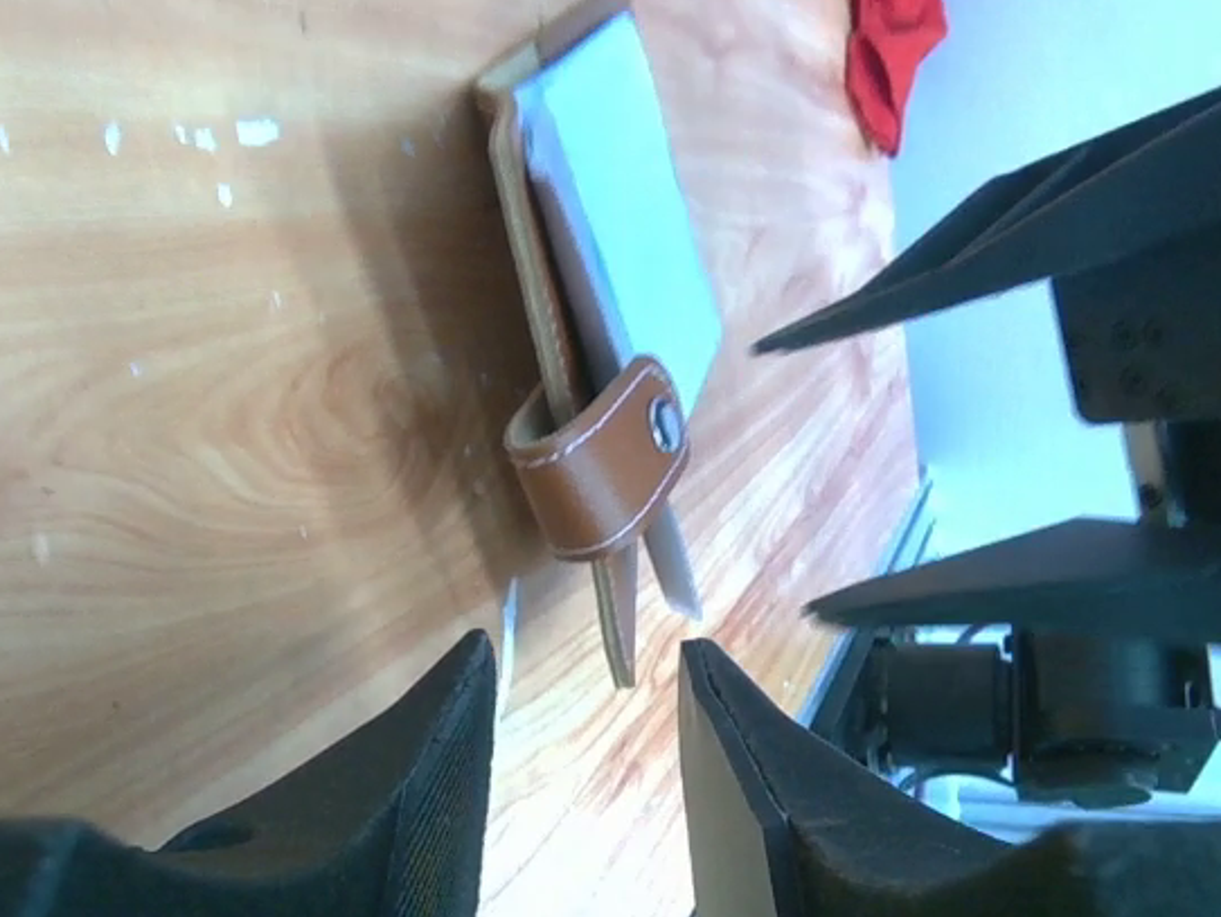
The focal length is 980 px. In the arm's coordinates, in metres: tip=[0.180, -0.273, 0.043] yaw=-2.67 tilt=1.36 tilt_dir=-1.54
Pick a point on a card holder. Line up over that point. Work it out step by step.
Card holder: at (598, 444)
Going straight down, the gripper lands at: (390, 661)
Gap right in the image ≈ -0.005 m, after correcting for the viewing angle (in raw pixels, the point is right of the landing spot)
Gap up in the image ≈ 0.032 m
Image right, in the arm's axes = (cos(yaw), sin(yaw)) = (cos(-2.67), sin(-2.67)) = (-0.891, -0.454)
Image up, in the arm's axes = (-sin(yaw), cos(yaw)) = (0.454, -0.891)
Move = gap right × image right + gap up × image up = -0.005 × (-0.891, -0.454) + 0.032 × (0.454, -0.891) = (0.019, -0.026) m
New position = tip + move = (0.180, -0.273) + (0.019, -0.026) = (0.199, -0.299) m
Distance to move = √(0.019² + (-0.026)²) = 0.032 m
Lined up already (within 0.02 m)? 0.032 ≥ 0.02, so no
